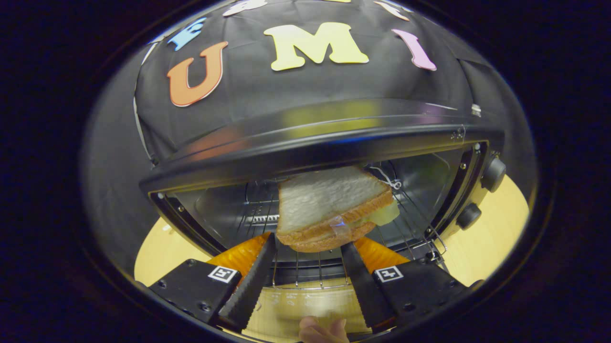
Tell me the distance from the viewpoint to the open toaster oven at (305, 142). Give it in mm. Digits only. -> 53
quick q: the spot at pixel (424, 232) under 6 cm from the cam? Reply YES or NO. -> NO
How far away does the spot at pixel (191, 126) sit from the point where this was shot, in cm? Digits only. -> 42.2
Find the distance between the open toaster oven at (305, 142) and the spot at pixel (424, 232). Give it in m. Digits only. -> 0.183
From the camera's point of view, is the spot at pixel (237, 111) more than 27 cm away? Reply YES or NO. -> YES
